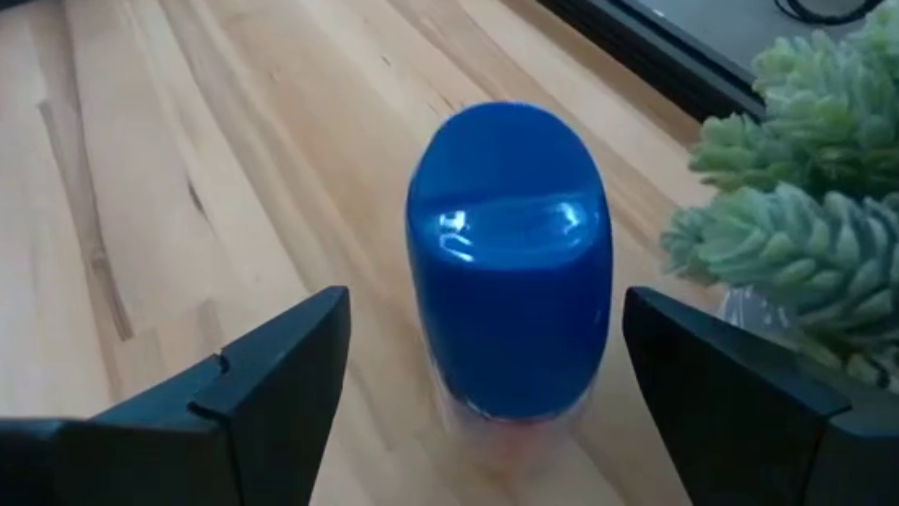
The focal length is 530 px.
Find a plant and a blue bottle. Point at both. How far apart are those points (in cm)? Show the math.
Plant: pixel (829, 229), depth ≈ 8.4 cm
Blue bottle: pixel (506, 201), depth ≈ 9.6 cm
Gap in the image plane ≈ 5.1 cm
Depth gap = 9.6 - 8.4 = 1.2 cm
Distance = sqrt(gap in the image plane^2 + depth gap^2) = sqrt(5.1^2 + 1.2^2) = 5.2 cm
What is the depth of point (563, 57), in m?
0.27
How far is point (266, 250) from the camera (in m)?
0.20
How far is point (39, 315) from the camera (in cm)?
19.0
